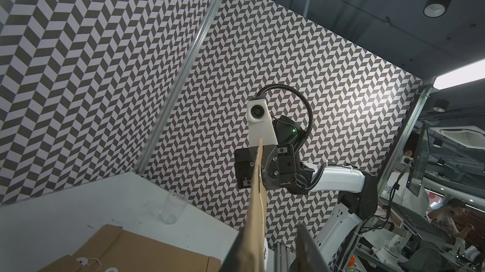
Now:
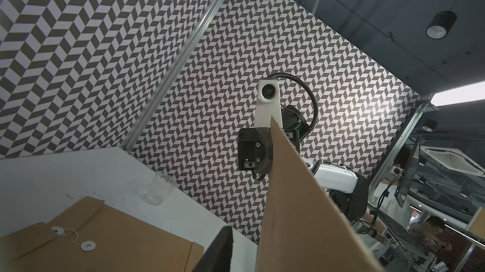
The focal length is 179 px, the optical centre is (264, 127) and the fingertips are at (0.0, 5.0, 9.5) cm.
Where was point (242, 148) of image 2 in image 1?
[239, 168]
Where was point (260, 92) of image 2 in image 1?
[249, 113]
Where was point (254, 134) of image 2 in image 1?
[248, 154]
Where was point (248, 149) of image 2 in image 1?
[244, 168]
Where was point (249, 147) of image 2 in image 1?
[246, 166]
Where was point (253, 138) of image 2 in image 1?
[247, 158]
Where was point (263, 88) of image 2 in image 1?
[252, 109]
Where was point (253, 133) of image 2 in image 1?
[246, 153]
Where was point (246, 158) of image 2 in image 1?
[244, 177]
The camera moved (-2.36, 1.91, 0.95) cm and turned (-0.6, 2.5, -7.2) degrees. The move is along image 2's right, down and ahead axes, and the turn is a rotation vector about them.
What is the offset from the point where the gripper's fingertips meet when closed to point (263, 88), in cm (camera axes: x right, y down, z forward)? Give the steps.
Same point in image 1: (252, 109)
Lens distortion: small, but non-square pixels can throw off triangulation
Depth by eye ≈ 29.2 cm
Right of the camera ≈ 0.0 cm
Down from the camera ≈ -6.0 cm
Offset = (right, down, depth) - fingertips = (0.0, -6.0, 29.2) - (0.0, 5.0, 9.5) = (0.0, -11.0, 19.7) cm
Is that point where the fingertips would close? no
